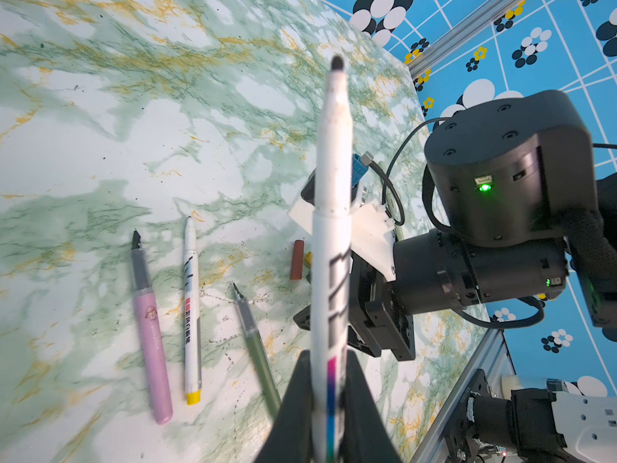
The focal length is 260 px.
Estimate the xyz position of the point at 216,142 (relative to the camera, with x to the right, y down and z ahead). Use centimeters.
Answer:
(-9.1, -8.5, 26.3)

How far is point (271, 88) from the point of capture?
0.331 meters

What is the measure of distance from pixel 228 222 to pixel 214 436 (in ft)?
0.516

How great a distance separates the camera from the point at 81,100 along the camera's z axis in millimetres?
200

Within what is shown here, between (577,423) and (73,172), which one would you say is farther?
(577,423)

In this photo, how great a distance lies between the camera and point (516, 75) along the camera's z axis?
59.1cm

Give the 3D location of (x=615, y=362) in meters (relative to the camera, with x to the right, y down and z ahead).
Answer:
(0.658, 0.265, 0.526)

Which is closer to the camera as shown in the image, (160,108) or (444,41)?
(160,108)

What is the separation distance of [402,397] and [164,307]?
32.0cm

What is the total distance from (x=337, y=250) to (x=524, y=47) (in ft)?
2.784

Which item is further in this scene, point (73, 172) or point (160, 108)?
point (160, 108)

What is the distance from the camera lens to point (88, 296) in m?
0.181

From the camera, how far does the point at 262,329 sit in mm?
250

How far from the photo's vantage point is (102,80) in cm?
21.1

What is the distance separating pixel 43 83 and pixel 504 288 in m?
0.336

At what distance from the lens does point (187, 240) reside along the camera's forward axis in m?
0.220

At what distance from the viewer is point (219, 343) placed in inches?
8.84

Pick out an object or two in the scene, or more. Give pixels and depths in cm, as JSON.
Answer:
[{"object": "marbled green-and-white tabletop", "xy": [59, 140], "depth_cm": 18.7}, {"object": "pink round-barrelled pen", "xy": [152, 337], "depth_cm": 18.9}, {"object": "yellow end plug", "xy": [193, 398], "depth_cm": 19.7}]
